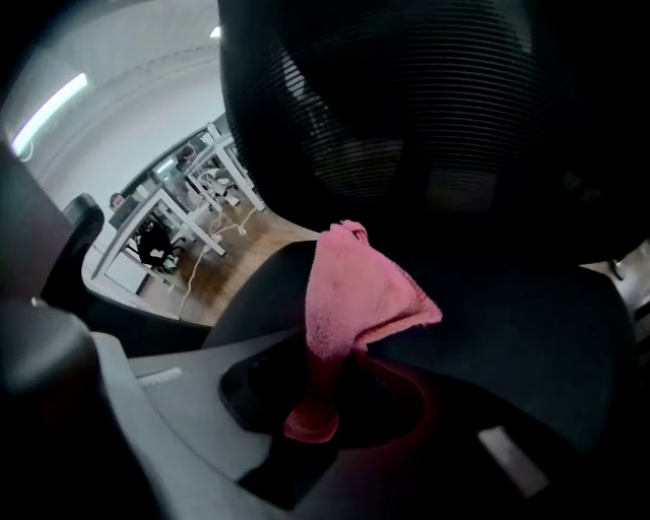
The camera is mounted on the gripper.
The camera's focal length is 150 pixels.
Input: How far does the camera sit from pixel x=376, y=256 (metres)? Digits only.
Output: 0.101
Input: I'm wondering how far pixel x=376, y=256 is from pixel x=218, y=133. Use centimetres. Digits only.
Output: 167.6
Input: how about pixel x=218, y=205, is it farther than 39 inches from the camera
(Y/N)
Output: Y.
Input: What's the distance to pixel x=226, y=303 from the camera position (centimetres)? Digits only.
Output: 84.4
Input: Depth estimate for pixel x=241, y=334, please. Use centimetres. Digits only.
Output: 12.3
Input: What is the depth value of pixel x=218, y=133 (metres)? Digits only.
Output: 0.950
